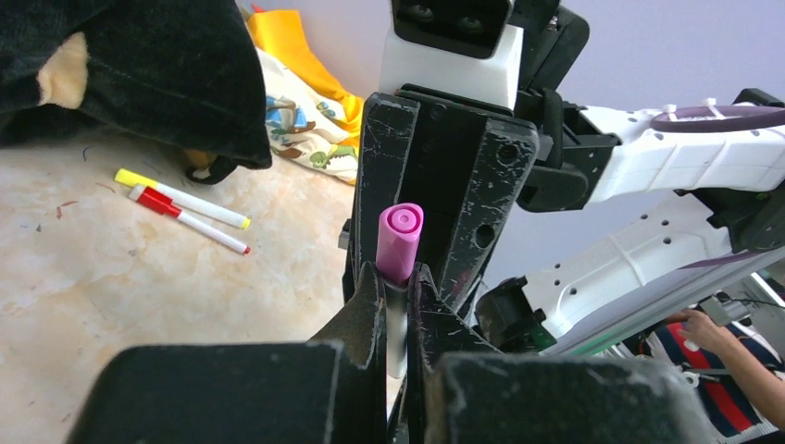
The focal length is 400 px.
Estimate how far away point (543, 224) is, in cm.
74.5
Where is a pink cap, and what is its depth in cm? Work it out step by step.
Pixel: (402, 217)
Edge pixels: (377, 238), (416, 247)
Apparent size = sqrt((416 - 377)^2 + (247 - 238)^2) = 40 px
Real size ≈ 1.2 cm
Depth = focal length * real size / apparent size = 400 * 1.2 / 40 = 12.0 cm
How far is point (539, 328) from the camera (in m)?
0.425
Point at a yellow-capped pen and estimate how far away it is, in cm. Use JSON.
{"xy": [126, 178], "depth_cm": 33.4}
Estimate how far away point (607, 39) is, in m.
0.618
